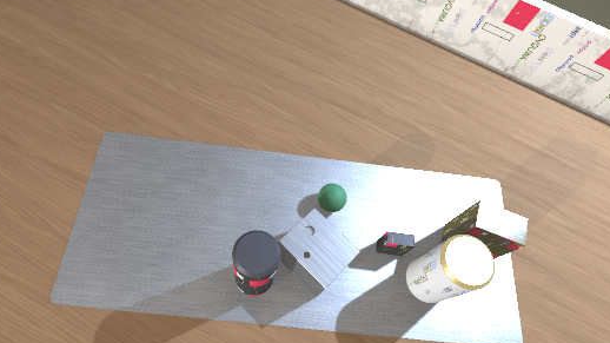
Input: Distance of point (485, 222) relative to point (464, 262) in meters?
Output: 0.08 m
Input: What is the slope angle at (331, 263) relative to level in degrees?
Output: 0°
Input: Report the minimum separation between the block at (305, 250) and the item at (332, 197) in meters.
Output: 0.03 m
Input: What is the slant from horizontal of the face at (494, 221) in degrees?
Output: 0°
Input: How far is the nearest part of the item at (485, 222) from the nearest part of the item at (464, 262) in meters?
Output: 0.02 m
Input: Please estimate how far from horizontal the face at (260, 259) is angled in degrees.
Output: 0°
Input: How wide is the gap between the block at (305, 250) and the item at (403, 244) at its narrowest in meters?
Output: 0.05 m
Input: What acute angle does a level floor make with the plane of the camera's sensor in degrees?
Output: 27°
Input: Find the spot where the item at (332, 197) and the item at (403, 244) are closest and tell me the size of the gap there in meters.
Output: 0.07 m
